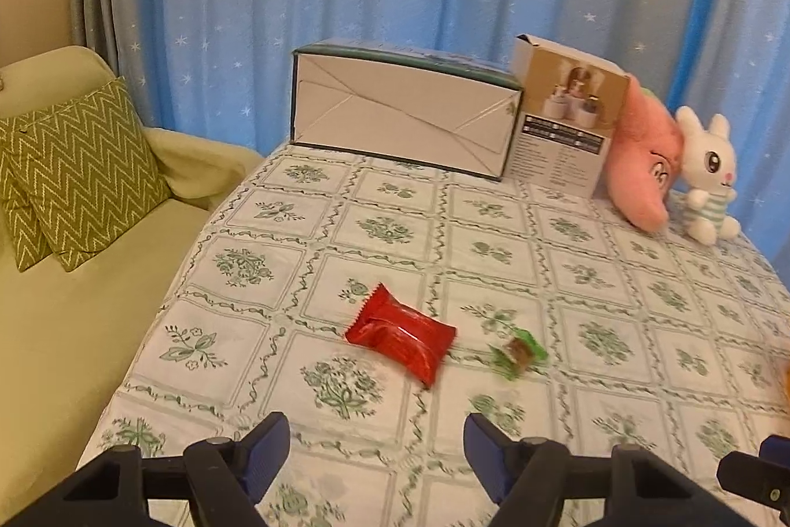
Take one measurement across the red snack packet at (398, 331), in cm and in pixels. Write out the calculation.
True span ~ 6.3 cm
Edges: (361, 310), (442, 357)
Span in the image = sqrt((442 - 361)**2 + (357 - 310)**2) = 94 px
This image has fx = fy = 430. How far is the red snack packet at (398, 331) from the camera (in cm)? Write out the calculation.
Depth = focal length * true span / span in the image = 430 * 6.3 / 94 = 28.8 cm
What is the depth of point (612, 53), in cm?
57.6
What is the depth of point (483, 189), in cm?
49.2
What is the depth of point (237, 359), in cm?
27.5
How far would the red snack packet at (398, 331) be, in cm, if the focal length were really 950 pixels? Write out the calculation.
Depth = focal length * true span / span in the image = 950 * 6.3 / 94 = 63.7 cm
